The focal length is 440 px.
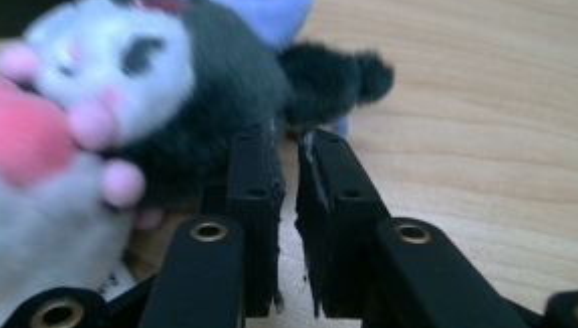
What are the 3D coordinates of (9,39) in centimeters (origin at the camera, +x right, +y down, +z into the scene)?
(-10.0, -4.4, 14.5)

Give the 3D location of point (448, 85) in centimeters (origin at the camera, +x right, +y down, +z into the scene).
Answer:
(6.2, -3.1, 17.6)

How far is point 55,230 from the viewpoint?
8.2 centimetres

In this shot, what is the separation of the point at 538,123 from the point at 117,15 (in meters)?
0.157

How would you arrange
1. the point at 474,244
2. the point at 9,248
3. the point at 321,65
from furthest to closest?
1. the point at 474,244
2. the point at 321,65
3. the point at 9,248

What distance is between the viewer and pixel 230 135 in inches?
3.54

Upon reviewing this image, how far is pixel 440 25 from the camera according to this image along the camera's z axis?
0.195 m

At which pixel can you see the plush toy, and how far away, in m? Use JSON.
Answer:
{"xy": [125, 79], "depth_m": 0.089}

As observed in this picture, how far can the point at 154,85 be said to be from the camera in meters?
0.091

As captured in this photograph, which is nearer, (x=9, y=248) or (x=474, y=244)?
(x=9, y=248)

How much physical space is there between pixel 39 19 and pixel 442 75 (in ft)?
0.500

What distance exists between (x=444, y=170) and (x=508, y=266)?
3.5 centimetres

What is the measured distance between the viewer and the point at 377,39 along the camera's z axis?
0.182 m

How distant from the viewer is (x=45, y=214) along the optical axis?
7.9 centimetres

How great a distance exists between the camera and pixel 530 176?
16.1 cm

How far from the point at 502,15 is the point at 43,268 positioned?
0.697 ft

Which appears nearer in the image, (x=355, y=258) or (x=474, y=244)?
(x=355, y=258)

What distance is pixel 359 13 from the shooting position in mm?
189
